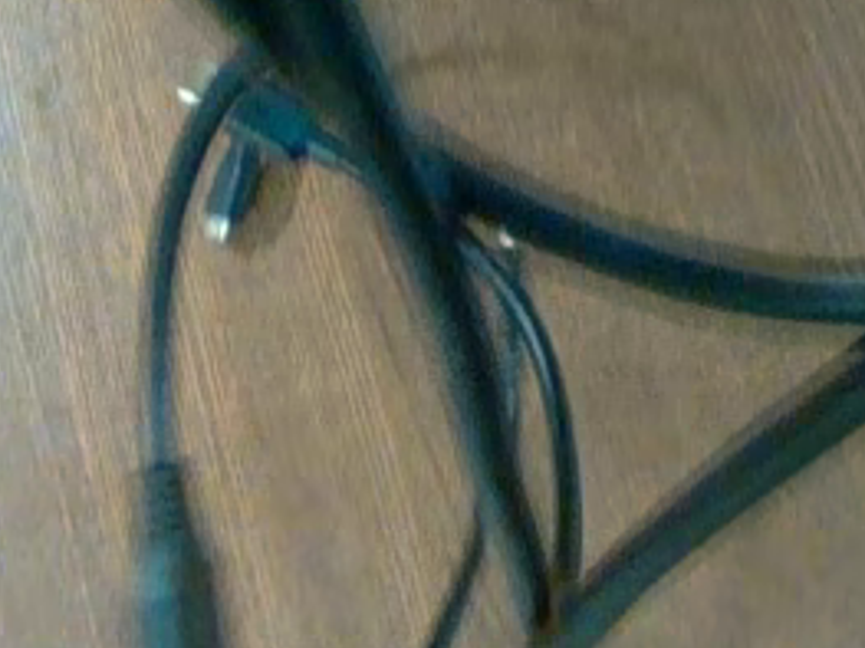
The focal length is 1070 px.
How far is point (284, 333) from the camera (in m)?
0.360
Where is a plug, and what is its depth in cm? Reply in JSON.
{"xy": [175, 573], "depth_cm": 33.4}
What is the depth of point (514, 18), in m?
0.407
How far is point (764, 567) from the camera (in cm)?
36.4
